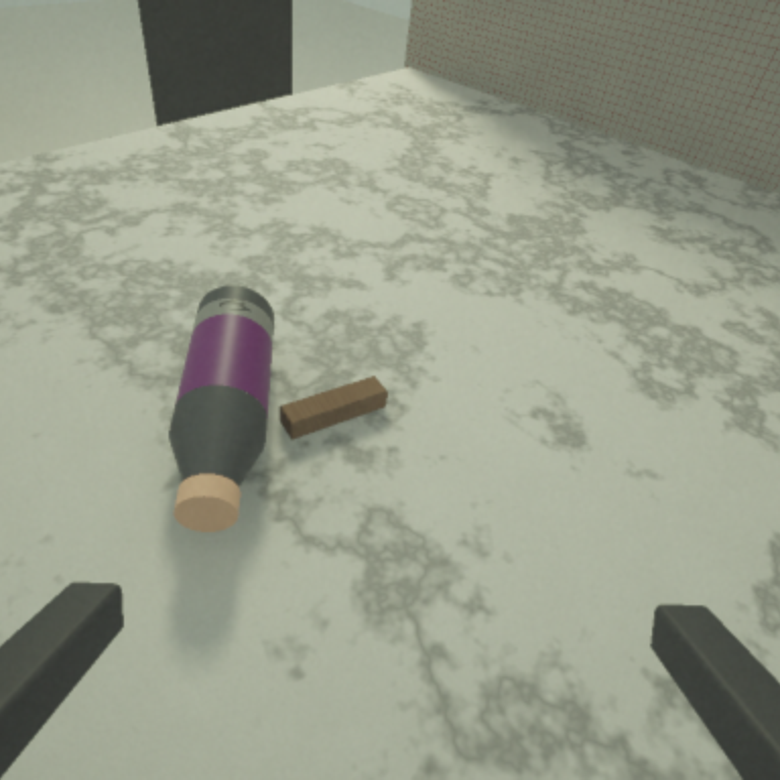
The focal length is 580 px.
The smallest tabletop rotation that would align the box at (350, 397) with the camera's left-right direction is 32 deg.
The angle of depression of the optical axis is 43 deg.
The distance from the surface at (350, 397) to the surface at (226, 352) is 81 mm.
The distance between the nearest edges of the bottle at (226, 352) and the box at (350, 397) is 8 mm.
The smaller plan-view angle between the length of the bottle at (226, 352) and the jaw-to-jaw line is 82 deg.
